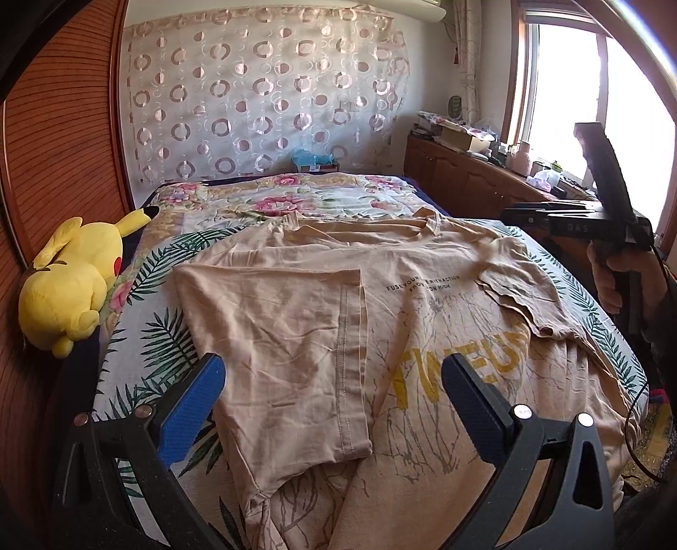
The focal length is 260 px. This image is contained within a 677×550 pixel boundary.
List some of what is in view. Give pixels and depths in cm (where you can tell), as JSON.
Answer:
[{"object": "yellow plush toy", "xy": [72, 279]}, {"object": "bed", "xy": [169, 339], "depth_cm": 18.9}, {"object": "beige T-shirt", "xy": [381, 304], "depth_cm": 23.7}]

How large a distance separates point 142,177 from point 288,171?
1189 millimetres

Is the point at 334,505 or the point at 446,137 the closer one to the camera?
the point at 334,505

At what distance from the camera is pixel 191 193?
1.06 metres

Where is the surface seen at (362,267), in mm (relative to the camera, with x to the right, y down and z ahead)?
(32, -18, 276)

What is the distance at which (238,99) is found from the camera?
1419 millimetres

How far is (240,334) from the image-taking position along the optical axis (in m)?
0.20

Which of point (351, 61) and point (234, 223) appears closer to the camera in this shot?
point (234, 223)

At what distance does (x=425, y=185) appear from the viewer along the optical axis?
1.90 metres

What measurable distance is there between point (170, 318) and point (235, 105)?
1.87 metres

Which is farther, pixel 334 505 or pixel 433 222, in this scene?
pixel 433 222

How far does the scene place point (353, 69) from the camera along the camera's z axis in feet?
4.79

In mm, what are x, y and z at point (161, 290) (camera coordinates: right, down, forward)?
(-179, 6, 233)

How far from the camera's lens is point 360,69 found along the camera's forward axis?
1470 mm

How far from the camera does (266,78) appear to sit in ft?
4.51

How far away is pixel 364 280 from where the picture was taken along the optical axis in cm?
26.0

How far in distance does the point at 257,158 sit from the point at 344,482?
2.03 m

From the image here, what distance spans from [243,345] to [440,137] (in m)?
2.03
